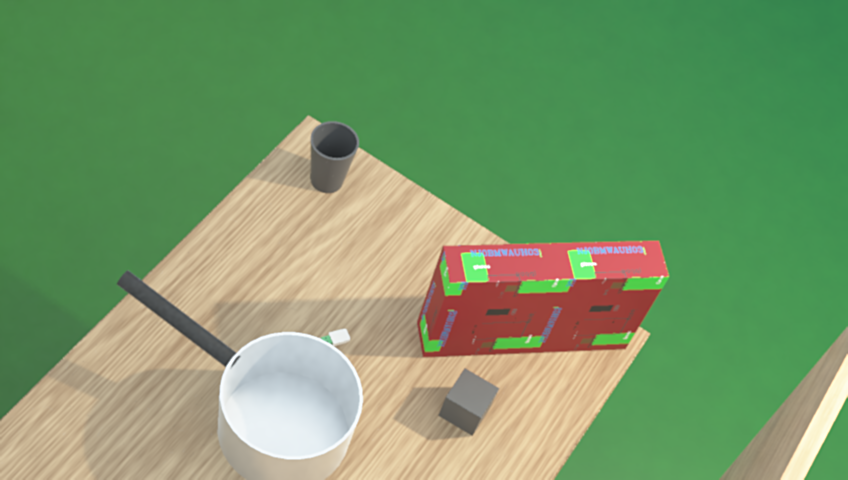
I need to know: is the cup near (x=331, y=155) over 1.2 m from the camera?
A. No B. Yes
B.
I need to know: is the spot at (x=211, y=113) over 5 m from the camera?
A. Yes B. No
B.
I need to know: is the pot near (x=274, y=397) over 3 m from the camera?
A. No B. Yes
A.
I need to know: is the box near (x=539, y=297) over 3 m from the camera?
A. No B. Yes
A.
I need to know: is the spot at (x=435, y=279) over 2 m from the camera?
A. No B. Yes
A.
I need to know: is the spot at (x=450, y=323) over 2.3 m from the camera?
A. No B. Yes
A.
